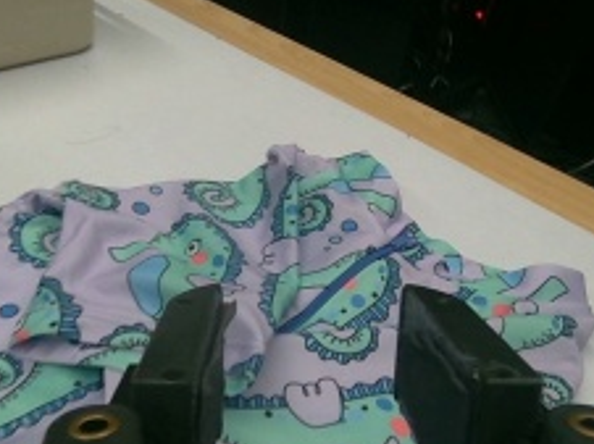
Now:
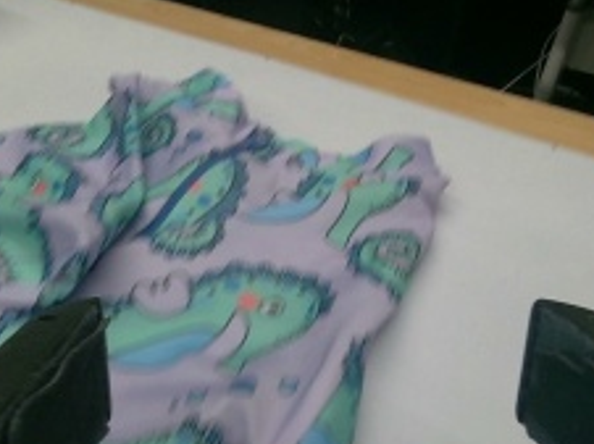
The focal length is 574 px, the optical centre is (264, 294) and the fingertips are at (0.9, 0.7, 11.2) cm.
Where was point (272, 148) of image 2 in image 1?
[420, 249]
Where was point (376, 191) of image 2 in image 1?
[531, 324]
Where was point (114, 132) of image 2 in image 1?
[265, 202]
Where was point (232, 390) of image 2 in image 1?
out of view
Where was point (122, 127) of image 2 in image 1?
[279, 202]
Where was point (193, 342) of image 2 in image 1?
out of view
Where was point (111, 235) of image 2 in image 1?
[275, 329]
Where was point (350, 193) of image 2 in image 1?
[505, 321]
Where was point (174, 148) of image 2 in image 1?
[330, 236]
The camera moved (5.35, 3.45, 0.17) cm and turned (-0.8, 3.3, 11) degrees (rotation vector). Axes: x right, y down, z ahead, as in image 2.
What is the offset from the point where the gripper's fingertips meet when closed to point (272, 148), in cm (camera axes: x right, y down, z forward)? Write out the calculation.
Match in image 1: (420, 249)
Lens distortion: small
With the camera's turn undone = (420, 249) rotated by (0.8, -3.3, -11) degrees = (373, 216)
Disparity in x = 373 - 272 = 101 px
Pixels from centre = 373 - 264 = 109 px
Depth = (focal length * move right - pixels from centre * move ahead) / disparity = (574 * 5.35 - 109 * 0.17) / 101 = (3070.9 - 18.53) / 101 = 3052.37 / 101 = 30.2 cm
Right of the camera = (x - centre x) * depth / focal length = (272 - 264) * 30.2 / 574 = 0.4 cm
Down from the camera = (y - centre y) * depth / focal length = (148 - 294) * 30.2 / 574 = -7.7 cm
Offset = (right, down, depth) - fingertips = (0.4, -7.7, 30.2) - (0.9, 0.7, 11.2) = (-0.5, -8.4, 19.0) cm
Would the fingertips close on that exact spot? no
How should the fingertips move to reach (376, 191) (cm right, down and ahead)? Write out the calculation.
Match in image 1: (531, 324)
Lens distortion: small
With the camera's turn undone = (531, 324) rotated by (0.8, -3.3, -11) degrees = (492, 268)
Disparity in x = 492 - 376 = 116 px
Pixels from centre = 492 - 264 = 228 px
Depth = (focal length * move right - pixels from centre * move ahead) / disparity = (574 * 5.35 - 228 * 0.17) / 116 = (3070.9 - 38.76) / 116 = 3032.14 / 116 = 26.1 cm
Right of the camera = (x - centre x) * depth / focal length = (376 - 264) * 26.1 / 574 = 5.1 cm
Down from the camera = (y - centre y) * depth / focal length = (191 - 294) * 26.1 / 574 = -4.7 cm
Offset = (right, down, depth) - fingertips = (5.1, -4.7, 26.1) - (0.9, 0.7, 11.2) = (4.2, -5.4, 14.9) cm
Would the fingertips close on that exact spot? no
